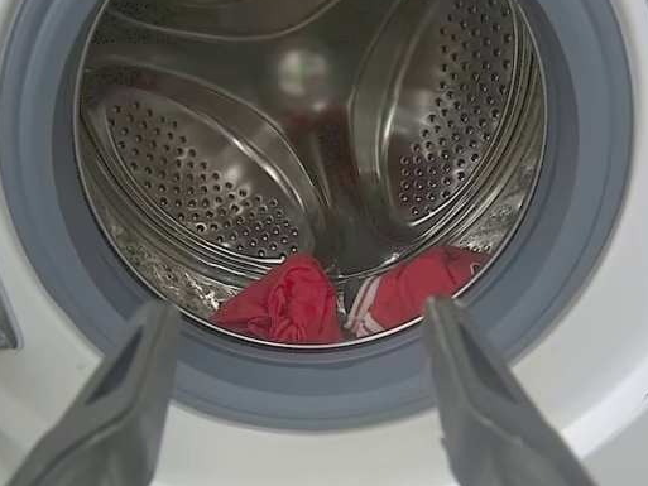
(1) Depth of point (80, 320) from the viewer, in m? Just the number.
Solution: 0.37
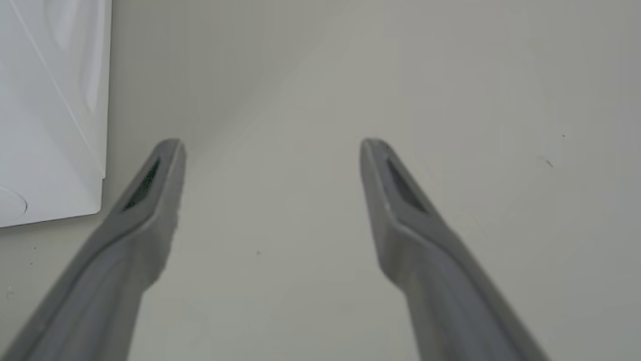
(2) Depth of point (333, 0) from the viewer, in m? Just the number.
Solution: 0.71
